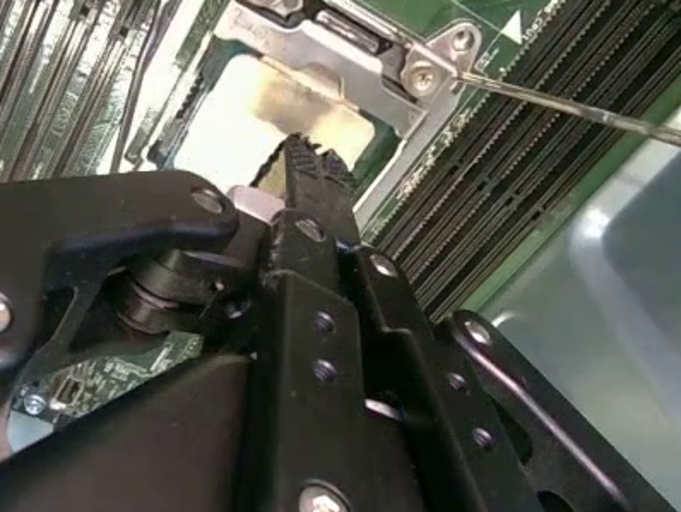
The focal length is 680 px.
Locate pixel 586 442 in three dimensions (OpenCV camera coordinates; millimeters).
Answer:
(36, 28, 108)

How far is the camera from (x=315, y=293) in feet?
0.324

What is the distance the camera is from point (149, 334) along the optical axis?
0.106 metres

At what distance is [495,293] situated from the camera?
22.4cm

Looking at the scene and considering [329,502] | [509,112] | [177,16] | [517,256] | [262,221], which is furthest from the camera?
[517,256]

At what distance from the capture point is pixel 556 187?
0.202 metres

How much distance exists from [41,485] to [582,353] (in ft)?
0.528

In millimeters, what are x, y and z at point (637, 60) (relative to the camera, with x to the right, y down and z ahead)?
(75, -50, 180)

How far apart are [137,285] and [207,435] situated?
3.8 centimetres

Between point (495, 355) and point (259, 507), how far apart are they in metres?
0.066

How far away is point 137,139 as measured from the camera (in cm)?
17.7

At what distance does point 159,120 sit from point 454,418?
120mm

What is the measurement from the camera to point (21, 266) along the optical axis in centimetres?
7.4

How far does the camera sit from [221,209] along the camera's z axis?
0.374 ft

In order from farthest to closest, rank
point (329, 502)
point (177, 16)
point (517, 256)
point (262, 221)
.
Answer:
point (517, 256), point (177, 16), point (262, 221), point (329, 502)

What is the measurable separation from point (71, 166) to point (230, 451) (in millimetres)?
132

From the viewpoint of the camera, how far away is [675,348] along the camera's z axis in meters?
0.170

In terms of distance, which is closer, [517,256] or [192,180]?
[192,180]

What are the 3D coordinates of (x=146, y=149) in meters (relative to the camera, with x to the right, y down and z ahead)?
(-0.052, -0.029, 0.178)

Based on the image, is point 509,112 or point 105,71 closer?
point 105,71

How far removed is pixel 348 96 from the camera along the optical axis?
0.172 meters

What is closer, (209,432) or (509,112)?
(209,432)

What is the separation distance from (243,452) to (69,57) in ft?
0.421
